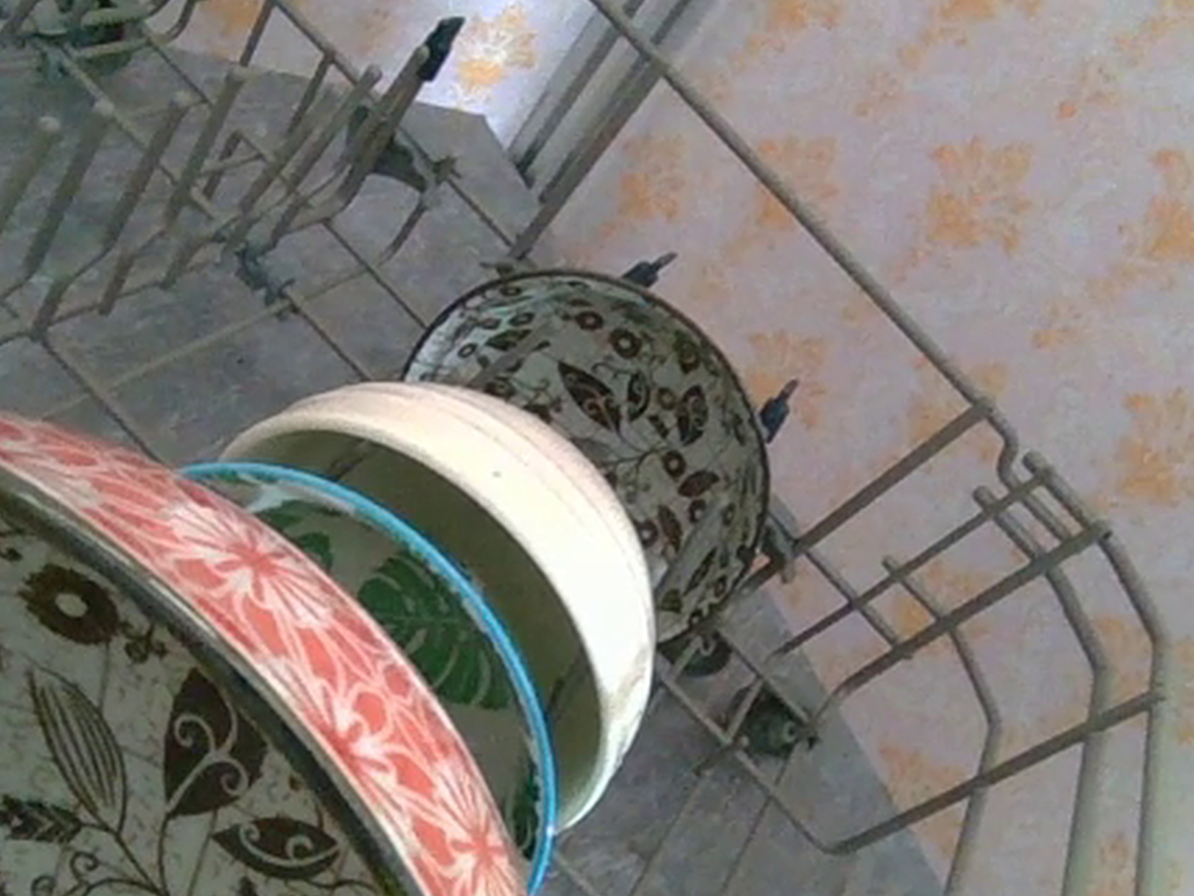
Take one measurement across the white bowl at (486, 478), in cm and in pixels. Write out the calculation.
Real size ≈ 9.5 cm
Edges: (346, 388), (640, 717)
Apparent size = √((640 - 346)² + (717 - 388)²) = 441 px
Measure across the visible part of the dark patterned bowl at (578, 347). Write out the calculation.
Real size ≈ 11.0 cm
Edges: (486, 286), (752, 561)
Apparent size = √((752 - 486)² + (561 - 286)²) = 383 px
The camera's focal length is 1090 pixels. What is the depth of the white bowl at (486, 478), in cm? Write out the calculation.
Depth = focal length · real size / apparent size = 1090 · 9.5 / 441 = 23.5 cm
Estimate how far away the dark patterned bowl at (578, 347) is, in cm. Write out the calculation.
Depth = focal length · real size / apparent size = 1090 · 11.0 / 383 = 31.3 cm
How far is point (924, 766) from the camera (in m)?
0.53
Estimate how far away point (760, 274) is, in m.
0.56
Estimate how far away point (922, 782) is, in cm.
52.8
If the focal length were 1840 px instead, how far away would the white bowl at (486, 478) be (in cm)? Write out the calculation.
Depth = focal length · real size / apparent size = 1840 · 9.5 / 441 = 39.6 cm
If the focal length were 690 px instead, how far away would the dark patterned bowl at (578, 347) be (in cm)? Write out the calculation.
Depth = focal length · real size / apparent size = 690 · 11.0 / 383 = 19.8 cm
